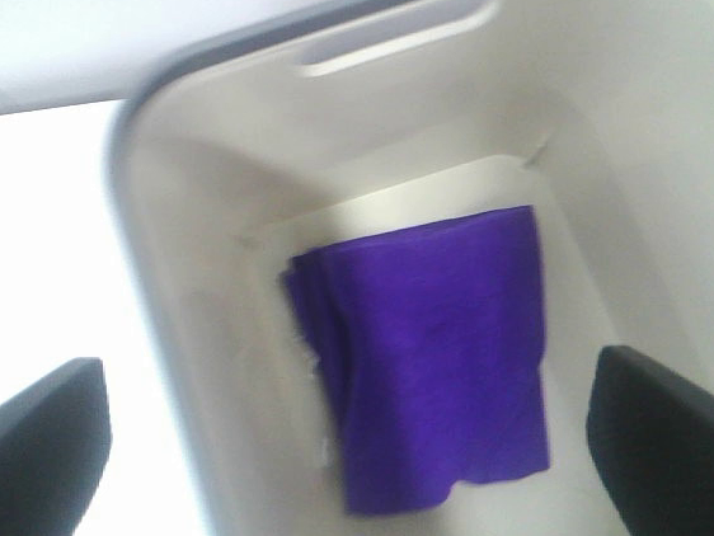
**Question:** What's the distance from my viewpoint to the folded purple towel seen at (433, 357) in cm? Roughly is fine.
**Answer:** 39

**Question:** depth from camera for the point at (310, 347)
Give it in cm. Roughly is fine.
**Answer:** 41

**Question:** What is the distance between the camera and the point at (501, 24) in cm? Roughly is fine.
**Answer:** 28

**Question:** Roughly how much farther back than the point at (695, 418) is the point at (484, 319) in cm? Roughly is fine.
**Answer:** 30

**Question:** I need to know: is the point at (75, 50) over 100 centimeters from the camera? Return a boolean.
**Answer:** False

